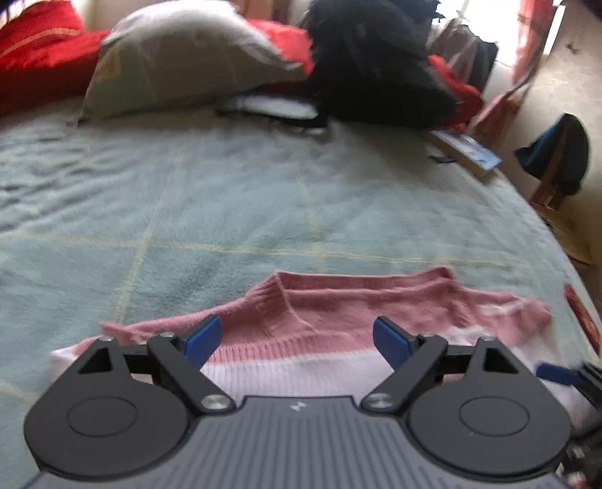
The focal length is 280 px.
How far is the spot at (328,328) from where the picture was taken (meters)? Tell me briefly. It's 0.203 m away.
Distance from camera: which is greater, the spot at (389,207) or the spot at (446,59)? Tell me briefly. The spot at (446,59), I'd say.
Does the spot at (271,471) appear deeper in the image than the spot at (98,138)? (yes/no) no
